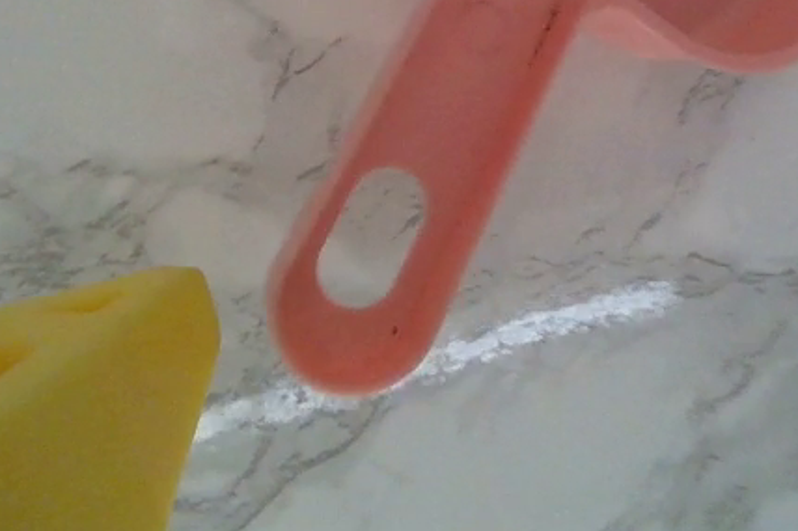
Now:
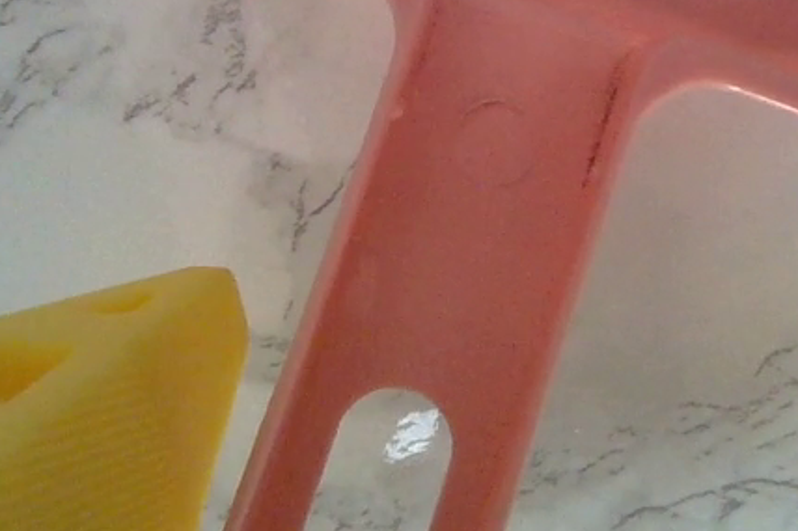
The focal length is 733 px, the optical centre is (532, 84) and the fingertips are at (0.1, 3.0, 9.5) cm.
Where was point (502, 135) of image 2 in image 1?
[488, 23]
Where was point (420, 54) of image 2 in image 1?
out of view
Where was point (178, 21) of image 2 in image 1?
out of view
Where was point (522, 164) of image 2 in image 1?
[497, 45]
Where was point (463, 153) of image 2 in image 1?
[465, 29]
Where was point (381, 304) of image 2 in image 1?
[407, 112]
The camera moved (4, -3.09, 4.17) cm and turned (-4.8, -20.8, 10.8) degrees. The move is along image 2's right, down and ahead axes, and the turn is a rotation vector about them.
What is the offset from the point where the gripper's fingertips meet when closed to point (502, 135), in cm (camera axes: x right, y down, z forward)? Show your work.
Same point in image 1: (488, 23)
Lens distortion: small
Corrected for the turn = (488, 23) rotated by (4.8, 20.8, -10.8) degrees = (743, -60)
Parallax in x = 743 − 502 = 241 px
Pixels from centre = 743 − 532 = 211 px
Depth = (focal length × move right − pixels from centre × move ahead) ÷ parallax = (733 × 4 − 211 × 4.17) ÷ 241 = (2932 − 879.87) ÷ 241 = 2052.13 ÷ 241 = 8.5 cm
Right of the camera = (x − centre x) × depth ÷ focal length = (502 − 532) × 8.5 ÷ 733 = -0.3 cm
Down from the camera = (y − centre y) × depth ÷ focal length = (135 − 84) × 8.5 ÷ 733 = 0.6 cm
From the fingertips = (right, down, depth) − fingertips = (-0.3, 0.6, 8.5) − (0.1, 3.0, 9.5) = (-0.4, -2.4, -1.0) cm
If I closed now, would that point be between the fingertips? no
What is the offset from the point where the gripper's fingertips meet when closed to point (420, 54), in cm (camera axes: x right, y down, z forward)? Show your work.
Same point in image 1: out of view, so can't triangulate
Depth by eye ≈ 8.0 cm
Right of the camera = (x − centre x) × depth ÷ focal length = (420 − 532) × 8.0 ÷ 733 = -1.2 cm
Down from the camera = (y − centre y) × depth ÷ focal length = (54 − 84) × 8.0 ÷ 733 = -0.3 cm
From the fingertips = (right, down, depth) − fingertips = (-1.2, -0.3, 8.0) − (0.1, 3.0, 9.5) = (-1.3, -3.3, -1.5) cm
If I closed now, would that point be between the fingertips? no
